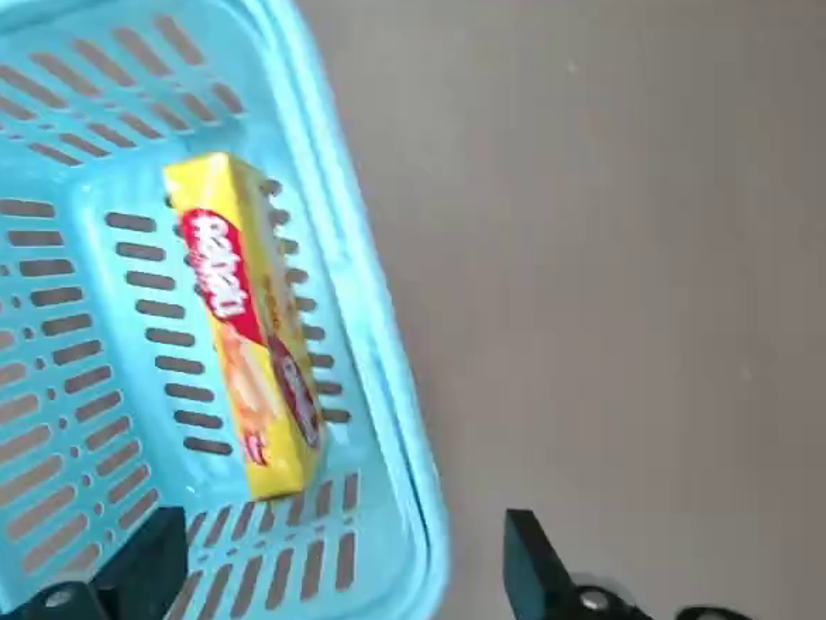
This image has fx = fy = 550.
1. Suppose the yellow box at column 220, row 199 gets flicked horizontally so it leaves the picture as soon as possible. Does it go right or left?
left
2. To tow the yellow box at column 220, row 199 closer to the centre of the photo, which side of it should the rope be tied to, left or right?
right
